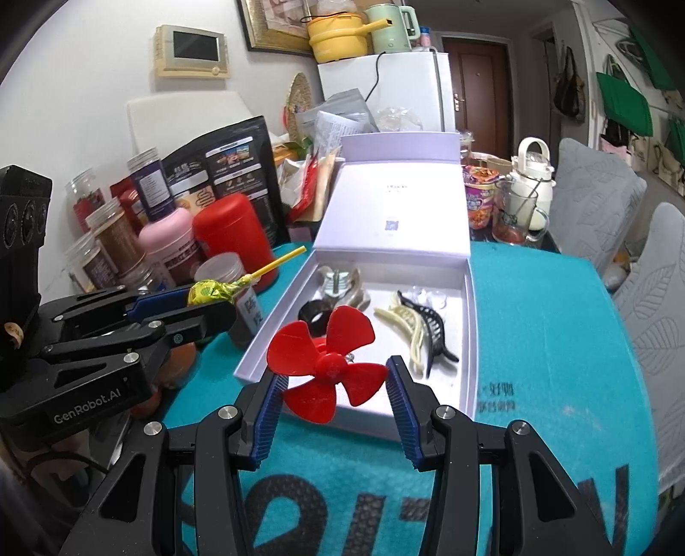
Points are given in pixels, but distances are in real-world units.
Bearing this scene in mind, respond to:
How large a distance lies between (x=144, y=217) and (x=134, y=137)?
0.556 feet

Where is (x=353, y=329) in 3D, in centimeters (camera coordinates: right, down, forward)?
(0.7, 1.6, 11.1)

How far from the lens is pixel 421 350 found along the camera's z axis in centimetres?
28.4

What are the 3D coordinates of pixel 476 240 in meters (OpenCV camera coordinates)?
(0.270, -0.101, 0.453)

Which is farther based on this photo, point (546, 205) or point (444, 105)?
point (444, 105)

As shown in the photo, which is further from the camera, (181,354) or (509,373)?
(181,354)

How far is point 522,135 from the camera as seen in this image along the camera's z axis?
2.307 meters

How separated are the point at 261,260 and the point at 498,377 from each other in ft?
1.201

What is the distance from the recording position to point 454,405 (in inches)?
8.91

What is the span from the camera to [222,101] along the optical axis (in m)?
0.498

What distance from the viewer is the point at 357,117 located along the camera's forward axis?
1.678 ft

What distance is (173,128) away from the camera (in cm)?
39.6

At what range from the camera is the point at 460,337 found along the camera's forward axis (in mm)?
285

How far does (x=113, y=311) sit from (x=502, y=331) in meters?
0.380

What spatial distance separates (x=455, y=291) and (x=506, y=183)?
268 mm

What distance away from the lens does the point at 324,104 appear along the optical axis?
20.83 inches

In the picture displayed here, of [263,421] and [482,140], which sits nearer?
[263,421]
